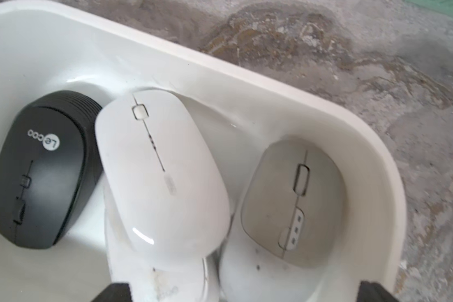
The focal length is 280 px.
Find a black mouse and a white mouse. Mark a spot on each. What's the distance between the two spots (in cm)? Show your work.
Black mouse: pixel (47, 173), depth ≈ 16.9 cm
White mouse: pixel (288, 214), depth ≈ 16.0 cm
Difference across the image ≈ 14.8 cm
Depth difference = 16.9 - 16.0 = 0.9 cm
Straight-line distance = sqrt(difference across the image^2 + depth difference^2) = sqrt(14.8^2 + 0.9^2) = 14.8 cm
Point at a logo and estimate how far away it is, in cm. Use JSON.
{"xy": [49, 140], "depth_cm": 17.0}
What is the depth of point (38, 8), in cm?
14.6
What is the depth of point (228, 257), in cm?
16.2
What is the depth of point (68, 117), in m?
0.174
